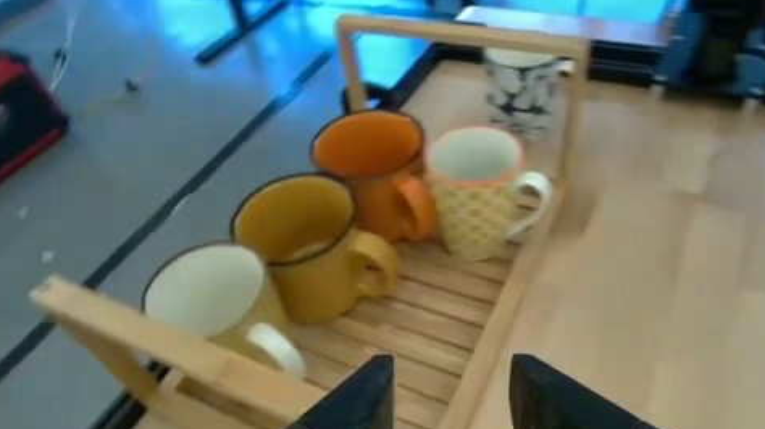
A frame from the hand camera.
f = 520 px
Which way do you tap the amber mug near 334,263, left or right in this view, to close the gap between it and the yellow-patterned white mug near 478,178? Right.
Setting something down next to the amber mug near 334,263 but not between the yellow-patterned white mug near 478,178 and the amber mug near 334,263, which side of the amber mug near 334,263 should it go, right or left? Left.
